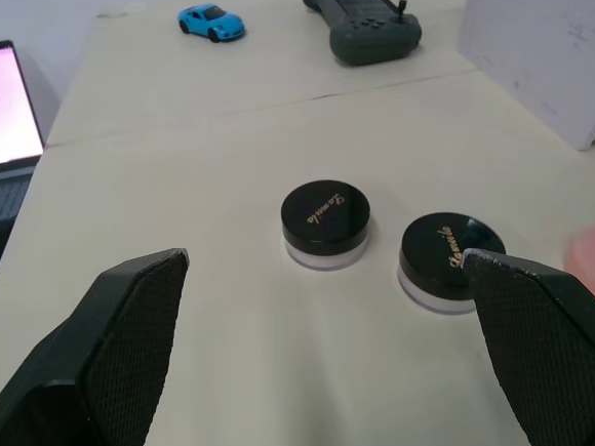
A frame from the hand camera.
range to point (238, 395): 18.4 centimeters.
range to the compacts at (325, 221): 22.8 centimeters.
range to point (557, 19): 29.6 centimeters.
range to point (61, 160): 33.8 centimeters.
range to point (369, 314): 21.2 centimeters.
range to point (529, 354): 7.5 centimeters.
